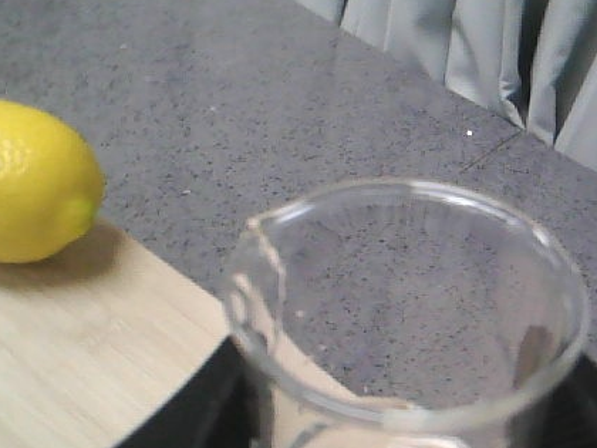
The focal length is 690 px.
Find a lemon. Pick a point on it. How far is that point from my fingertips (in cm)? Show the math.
Where the fingertips would meet: at (404, 381), depth: about 11.7 cm
Lemon: at (20, 175), depth: about 27.1 cm
Ahead = object depth - fingertip depth = 27.1 - 11.7 = 15.4 cm
Right of the fingertips: about -14.7 cm
Down from the fingertips: about -3.8 cm
Total distance = sqrt(ahead^2 + right^2 + down^2) = sqrt(15.4^2 + (-14.7)^2 + (-3.8)^2) = 21.6 cm
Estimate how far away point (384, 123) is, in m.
0.52
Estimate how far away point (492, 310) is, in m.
0.12
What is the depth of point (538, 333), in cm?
10.7
